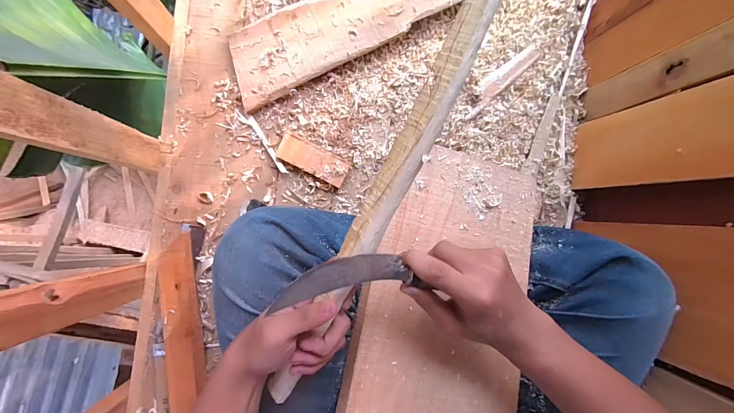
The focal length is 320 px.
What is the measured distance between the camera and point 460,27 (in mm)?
198

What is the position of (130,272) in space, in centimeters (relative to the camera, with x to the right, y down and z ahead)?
(-34.9, 9.7, 47.8)

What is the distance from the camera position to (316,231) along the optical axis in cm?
34.1

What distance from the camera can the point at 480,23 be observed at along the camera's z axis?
0.624 ft

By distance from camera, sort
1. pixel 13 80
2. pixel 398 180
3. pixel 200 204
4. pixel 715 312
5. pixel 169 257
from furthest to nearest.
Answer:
pixel 200 204 → pixel 169 257 → pixel 715 312 → pixel 13 80 → pixel 398 180

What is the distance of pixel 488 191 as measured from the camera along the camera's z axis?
15.62 inches

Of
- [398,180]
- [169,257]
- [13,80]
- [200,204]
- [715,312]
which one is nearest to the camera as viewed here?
[398,180]

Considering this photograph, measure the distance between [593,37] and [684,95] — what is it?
0.222 meters

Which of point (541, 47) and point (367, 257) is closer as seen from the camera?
point (367, 257)

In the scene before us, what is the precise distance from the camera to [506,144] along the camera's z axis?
0.564m

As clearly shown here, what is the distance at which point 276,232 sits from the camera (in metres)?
0.316

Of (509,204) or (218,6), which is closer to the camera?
(509,204)

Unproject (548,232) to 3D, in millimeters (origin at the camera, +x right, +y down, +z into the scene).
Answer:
(243, 35, 432)

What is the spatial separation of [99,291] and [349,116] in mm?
431

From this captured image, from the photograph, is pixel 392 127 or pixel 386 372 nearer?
pixel 386 372

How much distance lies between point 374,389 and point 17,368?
165.8 centimetres

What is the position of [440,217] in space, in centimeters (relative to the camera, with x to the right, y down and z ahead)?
(8.4, 1.3, 37.1)

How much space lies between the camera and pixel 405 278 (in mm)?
263

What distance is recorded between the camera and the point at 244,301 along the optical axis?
1.023 ft

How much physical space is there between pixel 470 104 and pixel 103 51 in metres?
0.990

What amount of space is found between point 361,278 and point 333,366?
0.519ft

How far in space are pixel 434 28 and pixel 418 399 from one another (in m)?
0.565

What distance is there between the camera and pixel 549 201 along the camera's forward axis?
559 mm
